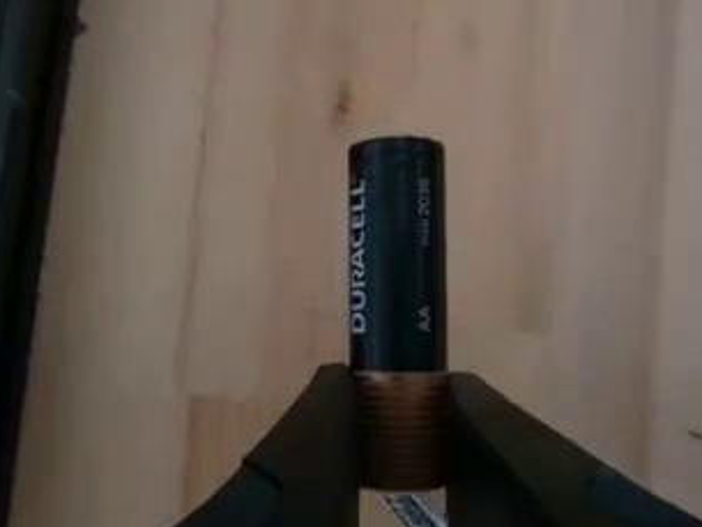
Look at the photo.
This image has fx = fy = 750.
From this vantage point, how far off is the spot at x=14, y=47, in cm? 15.7 centimetres
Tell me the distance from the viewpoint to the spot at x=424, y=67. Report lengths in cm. 15.7 centimetres
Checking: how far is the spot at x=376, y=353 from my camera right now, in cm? 9.8 centimetres
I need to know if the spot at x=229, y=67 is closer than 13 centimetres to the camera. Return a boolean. False
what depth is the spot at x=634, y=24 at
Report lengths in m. 0.152 metres
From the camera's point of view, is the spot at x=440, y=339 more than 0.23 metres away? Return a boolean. False
